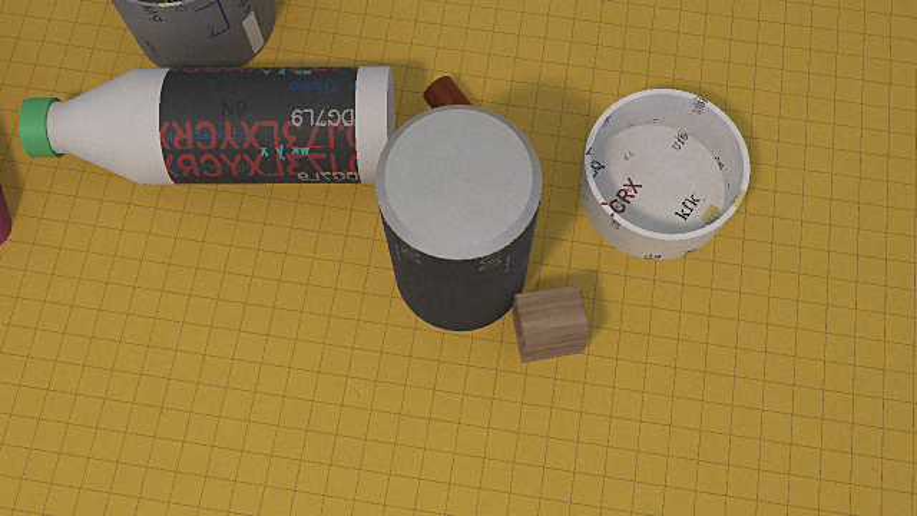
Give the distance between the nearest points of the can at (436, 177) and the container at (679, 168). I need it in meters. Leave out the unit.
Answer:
0.037
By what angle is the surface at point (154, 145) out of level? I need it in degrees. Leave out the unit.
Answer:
44
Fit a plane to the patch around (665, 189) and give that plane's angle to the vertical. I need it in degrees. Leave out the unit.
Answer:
90
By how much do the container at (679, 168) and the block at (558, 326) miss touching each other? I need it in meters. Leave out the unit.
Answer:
0.037
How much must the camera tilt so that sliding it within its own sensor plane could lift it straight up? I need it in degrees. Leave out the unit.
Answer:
72
